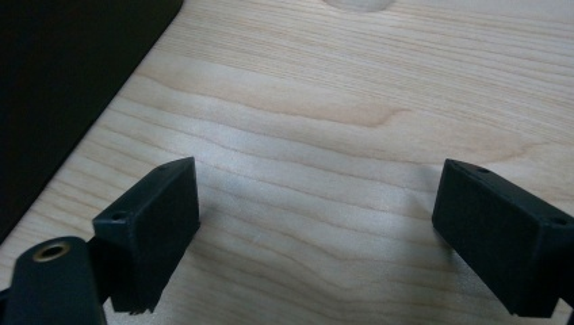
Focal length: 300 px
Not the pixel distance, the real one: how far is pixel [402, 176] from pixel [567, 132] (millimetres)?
Approximately 72 mm.

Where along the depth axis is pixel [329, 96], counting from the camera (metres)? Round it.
Looks like 0.13 m.

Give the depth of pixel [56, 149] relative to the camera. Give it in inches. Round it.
Estimated at 4 in.

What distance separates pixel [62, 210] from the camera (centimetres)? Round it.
About 10 cm from the camera.

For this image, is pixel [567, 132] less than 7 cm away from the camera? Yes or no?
no

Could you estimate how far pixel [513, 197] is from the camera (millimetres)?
The depth is 64 mm.

